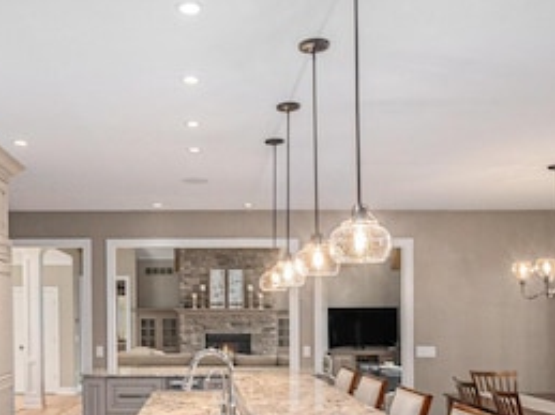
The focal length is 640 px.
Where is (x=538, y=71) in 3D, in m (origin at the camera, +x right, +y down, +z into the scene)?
(1.27, -0.64, 3.45)

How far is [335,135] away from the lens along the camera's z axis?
446 centimetres

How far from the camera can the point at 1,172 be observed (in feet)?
14.9

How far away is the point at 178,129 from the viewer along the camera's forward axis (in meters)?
4.14

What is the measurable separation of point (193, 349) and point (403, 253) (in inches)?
201

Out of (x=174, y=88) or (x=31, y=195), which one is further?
(x=31, y=195)

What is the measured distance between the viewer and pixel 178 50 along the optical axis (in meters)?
2.94

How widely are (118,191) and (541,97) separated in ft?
12.3

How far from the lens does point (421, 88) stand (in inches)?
142

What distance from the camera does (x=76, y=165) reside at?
197 inches

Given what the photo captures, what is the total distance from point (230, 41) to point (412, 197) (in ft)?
14.4

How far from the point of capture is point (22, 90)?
335 cm

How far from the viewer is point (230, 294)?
1146 cm

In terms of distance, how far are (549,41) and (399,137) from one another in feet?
5.09

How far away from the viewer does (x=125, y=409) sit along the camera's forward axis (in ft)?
19.9

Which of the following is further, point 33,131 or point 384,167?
point 384,167

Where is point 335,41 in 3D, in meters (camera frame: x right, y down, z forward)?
(0.23, -0.70, 2.96)

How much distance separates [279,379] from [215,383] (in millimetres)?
1140

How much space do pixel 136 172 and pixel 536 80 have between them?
3.07 meters

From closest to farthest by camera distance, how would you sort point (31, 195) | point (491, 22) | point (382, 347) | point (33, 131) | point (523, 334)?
point (491, 22), point (33, 131), point (31, 195), point (523, 334), point (382, 347)

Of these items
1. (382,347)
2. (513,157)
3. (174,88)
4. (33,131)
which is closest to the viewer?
(174,88)

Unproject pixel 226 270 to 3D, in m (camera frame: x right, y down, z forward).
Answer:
(-0.97, 1.17, 11.54)

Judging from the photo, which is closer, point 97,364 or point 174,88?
point 174,88
